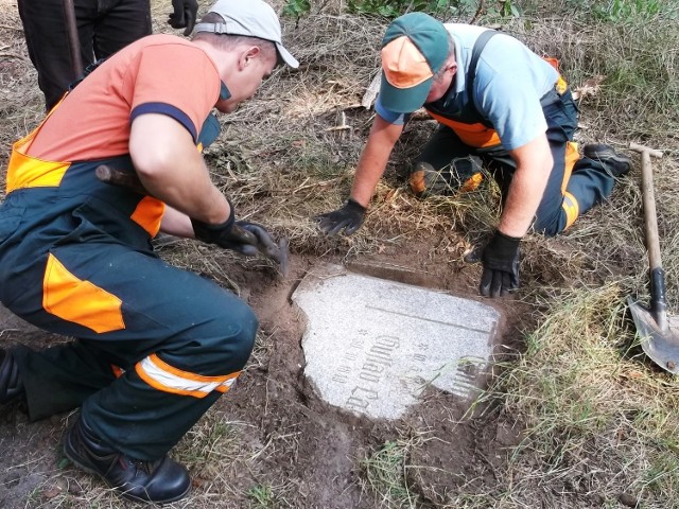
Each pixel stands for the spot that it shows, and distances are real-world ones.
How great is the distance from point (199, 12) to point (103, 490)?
4998 millimetres

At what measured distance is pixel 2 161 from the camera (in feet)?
12.7

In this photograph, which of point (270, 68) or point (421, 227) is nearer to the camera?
point (270, 68)

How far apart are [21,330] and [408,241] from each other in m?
1.86

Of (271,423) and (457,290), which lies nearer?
(271,423)

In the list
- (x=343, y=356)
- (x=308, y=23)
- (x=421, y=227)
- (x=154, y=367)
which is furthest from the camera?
(x=308, y=23)

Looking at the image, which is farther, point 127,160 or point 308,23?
point 308,23

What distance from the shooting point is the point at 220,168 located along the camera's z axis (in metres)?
3.73

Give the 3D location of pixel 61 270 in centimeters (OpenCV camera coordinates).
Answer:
(-78, 5, 172)

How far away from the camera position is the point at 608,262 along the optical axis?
10.2 ft

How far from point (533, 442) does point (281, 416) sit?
0.94 m

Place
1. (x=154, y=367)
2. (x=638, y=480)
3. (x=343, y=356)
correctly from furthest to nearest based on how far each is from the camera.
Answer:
(x=343, y=356), (x=638, y=480), (x=154, y=367)

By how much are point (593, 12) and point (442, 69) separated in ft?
9.14

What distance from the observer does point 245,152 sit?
381 centimetres

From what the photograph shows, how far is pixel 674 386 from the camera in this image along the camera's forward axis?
246 centimetres

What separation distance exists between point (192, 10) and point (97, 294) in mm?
2176

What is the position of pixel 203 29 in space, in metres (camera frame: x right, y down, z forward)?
(-0.42, -0.70, 1.90)

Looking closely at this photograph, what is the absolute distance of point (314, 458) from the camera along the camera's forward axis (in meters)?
2.23

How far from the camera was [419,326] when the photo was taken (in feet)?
8.97

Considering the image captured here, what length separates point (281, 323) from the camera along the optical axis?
276 centimetres

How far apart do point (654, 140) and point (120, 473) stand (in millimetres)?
3677

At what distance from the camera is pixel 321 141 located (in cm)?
396

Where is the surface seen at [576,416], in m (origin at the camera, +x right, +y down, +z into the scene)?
(0.88, 0.60, 2.28)
